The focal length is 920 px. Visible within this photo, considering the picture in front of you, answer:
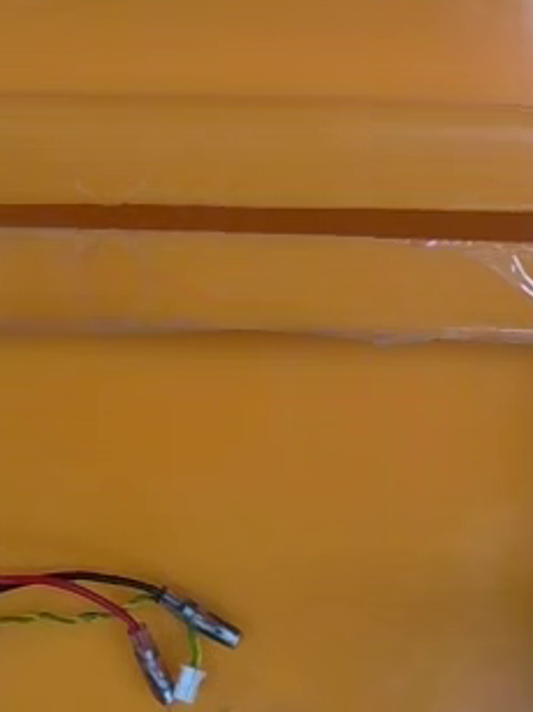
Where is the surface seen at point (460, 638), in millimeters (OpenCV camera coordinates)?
(48, 71, 233)

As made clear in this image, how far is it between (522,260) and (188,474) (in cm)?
9.7

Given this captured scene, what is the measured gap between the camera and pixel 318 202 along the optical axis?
0.466 feet

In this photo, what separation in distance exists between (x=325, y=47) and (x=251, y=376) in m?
0.073

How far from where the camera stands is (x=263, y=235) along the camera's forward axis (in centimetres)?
14.2

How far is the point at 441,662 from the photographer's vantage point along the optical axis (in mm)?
234

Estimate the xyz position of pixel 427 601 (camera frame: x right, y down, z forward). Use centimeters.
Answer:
(4.0, 6.1, 23.0)

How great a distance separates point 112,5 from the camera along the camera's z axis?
191 millimetres

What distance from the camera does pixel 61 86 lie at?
0.193 meters

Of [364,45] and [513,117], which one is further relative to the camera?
[364,45]

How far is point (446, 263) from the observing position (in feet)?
0.482

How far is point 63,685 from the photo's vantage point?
22.0cm

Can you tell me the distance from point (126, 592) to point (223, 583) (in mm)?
24

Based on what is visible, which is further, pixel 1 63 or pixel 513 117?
pixel 1 63

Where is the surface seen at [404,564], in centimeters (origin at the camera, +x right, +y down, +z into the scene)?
(3.3, 5.1, 22.7)

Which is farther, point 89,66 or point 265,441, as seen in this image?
point 265,441

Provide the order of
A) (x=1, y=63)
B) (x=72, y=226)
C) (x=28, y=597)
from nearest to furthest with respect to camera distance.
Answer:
(x=72, y=226) → (x=1, y=63) → (x=28, y=597)

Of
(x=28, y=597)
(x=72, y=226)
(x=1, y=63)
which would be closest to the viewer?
(x=72, y=226)

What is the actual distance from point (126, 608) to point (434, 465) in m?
0.082

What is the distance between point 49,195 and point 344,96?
89 millimetres

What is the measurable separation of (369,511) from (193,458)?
0.045 metres

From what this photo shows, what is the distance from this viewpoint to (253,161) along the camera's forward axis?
139mm

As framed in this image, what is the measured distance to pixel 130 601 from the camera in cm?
21.7
